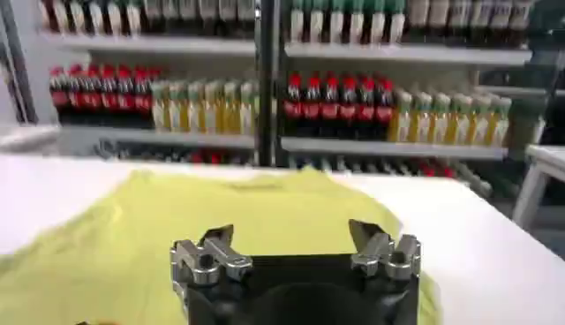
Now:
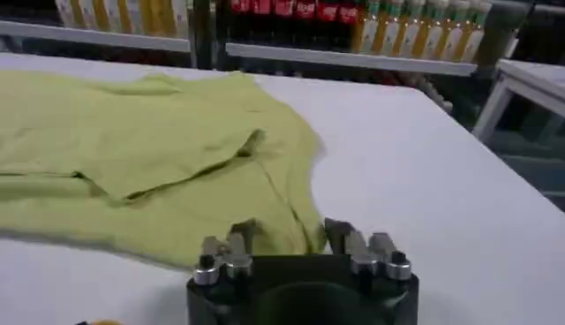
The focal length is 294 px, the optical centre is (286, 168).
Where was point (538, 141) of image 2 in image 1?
out of view
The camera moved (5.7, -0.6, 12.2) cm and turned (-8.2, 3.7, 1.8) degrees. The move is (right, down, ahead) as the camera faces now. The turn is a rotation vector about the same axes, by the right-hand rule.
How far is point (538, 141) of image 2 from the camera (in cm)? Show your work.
In image 1: out of view, so can't triangulate
Depth by eye: about 203.1 cm
